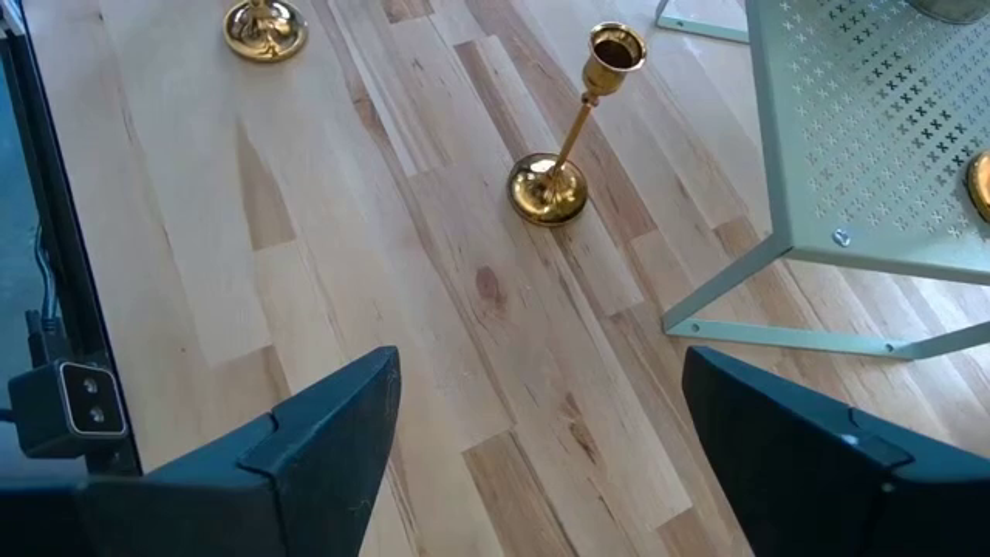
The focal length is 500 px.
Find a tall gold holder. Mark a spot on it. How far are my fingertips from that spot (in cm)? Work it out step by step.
Where the fingertips would meet: pixel (553, 364), depth ~ 10.9 cm
Tall gold holder: pixel (276, 41), depth ~ 41.8 cm
Ahead = object depth - fingertip depth = 41.8 - 10.9 = 30.9 cm
Right of the fingertips ~ -20.2 cm
Down from the fingertips ~ -21.8 cm
Distance = sqrt(ahead**2 + right**2 + down**2) = sqrt(30.9**2 + (-20.2)**2 + (-21.8)**2) = 42.9 cm
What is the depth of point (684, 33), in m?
0.501
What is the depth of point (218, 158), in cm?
38.5
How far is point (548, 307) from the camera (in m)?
0.383
